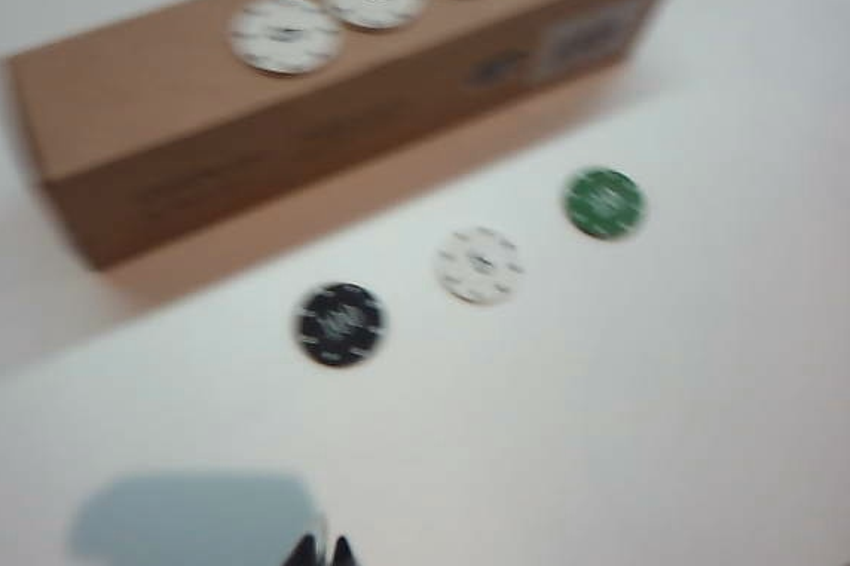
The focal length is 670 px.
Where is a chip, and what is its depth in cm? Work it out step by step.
Position in the image: (604, 204)
Edges: (566, 184), (641, 222)
Size in the image = sqrt((641 - 566)^2 + (222 - 184)^2) = 84 px
Physical size: about 4.0 cm
Depth = focal length * physical size / size in the image = 670 * 4.0 / 84 = 31.9 cm
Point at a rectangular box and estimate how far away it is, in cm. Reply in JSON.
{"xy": [345, 101], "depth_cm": 27.6}
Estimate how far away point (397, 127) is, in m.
0.310
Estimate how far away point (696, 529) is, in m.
0.271
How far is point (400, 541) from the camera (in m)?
0.261
